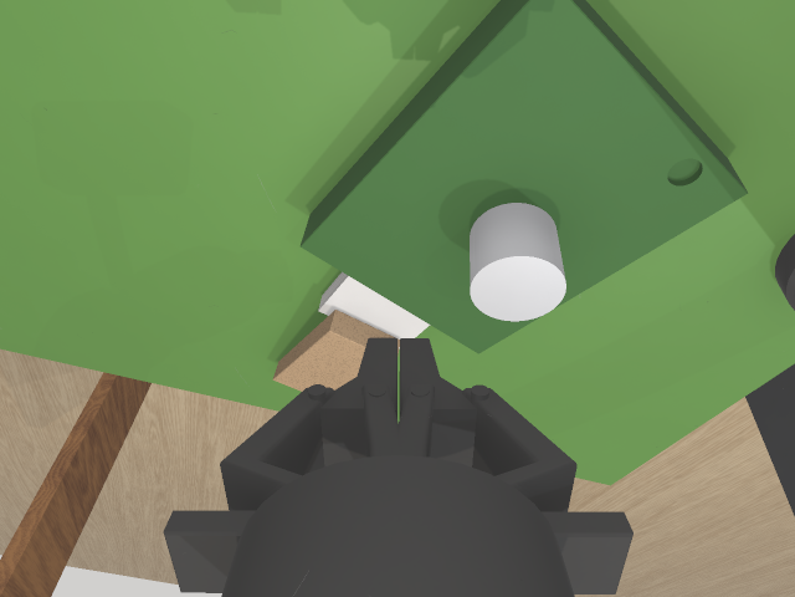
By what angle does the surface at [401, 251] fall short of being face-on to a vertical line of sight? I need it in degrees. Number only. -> 0
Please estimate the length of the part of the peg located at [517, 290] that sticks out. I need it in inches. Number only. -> 1.5
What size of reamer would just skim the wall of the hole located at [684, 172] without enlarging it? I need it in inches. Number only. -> 0.6
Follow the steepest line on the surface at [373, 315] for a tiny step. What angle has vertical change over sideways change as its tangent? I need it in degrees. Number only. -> 0
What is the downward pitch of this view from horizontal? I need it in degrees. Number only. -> 42
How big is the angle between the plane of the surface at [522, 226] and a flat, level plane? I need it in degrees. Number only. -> 90
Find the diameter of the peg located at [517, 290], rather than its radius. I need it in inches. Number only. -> 1.8
